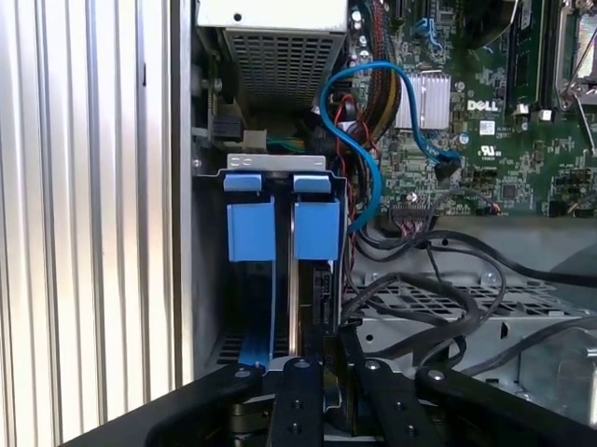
Operator: Which is nearer to the camera, would you say: pixel (408, 327) or the perforated metal cage seen at (420, 303)?
[a] the perforated metal cage seen at (420, 303) [b] pixel (408, 327)
Robot: b
Operator: Say the depth of pixel (133, 21).
[a] 299 mm [b] 493 mm [c] 109 mm [d] 181 mm
Robot: a
Operator: Need to know how much deeper pixel (454, 82) is than pixel (303, 290).
[a] 125 mm [b] 78 mm [c] 198 mm
Robot: a
Operator: Which is at a greater distance from the camera, pixel (406, 65) or the disk seen at (295, 300)?
[a] pixel (406, 65) [b] the disk seen at (295, 300)
Robot: a
